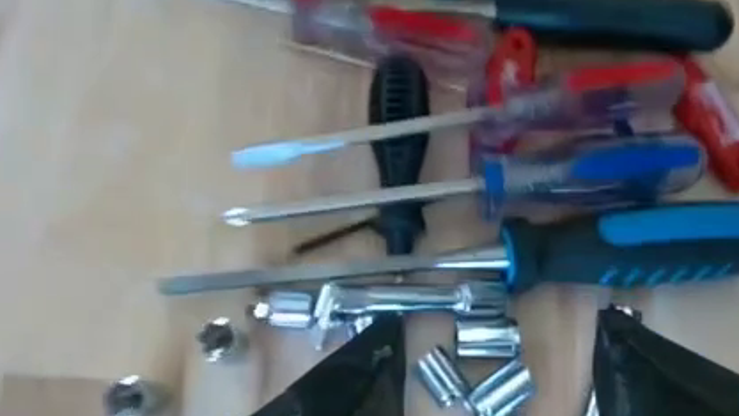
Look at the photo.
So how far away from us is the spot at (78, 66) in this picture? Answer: Around 29.2 centimetres.
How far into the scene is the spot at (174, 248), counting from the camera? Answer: Around 25.5 centimetres.
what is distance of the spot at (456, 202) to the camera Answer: Around 26.2 centimetres.
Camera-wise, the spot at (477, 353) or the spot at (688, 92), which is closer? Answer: The spot at (477, 353).
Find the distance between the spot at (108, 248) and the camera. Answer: Around 25.6 centimetres.
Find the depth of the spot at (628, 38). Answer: Around 27.8 centimetres.
